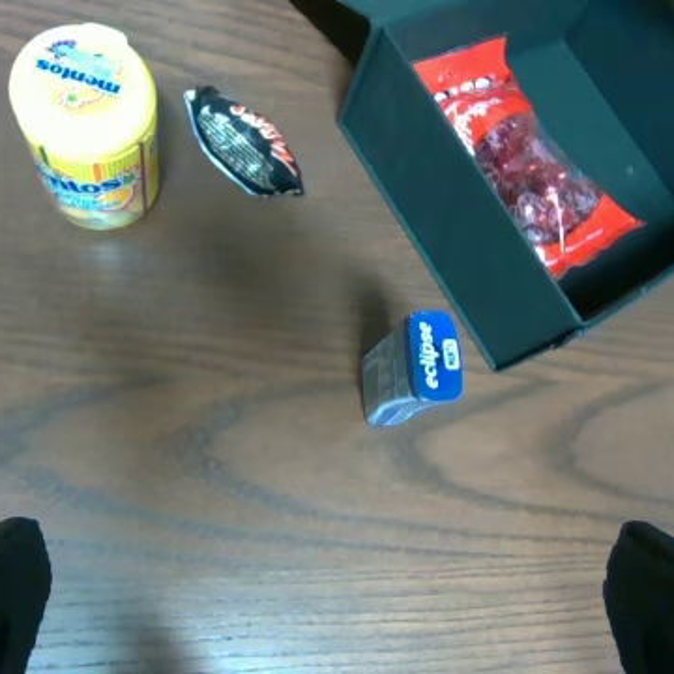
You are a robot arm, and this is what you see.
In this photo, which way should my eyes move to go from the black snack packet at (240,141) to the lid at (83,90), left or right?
left
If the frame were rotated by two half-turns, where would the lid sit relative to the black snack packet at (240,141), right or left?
left
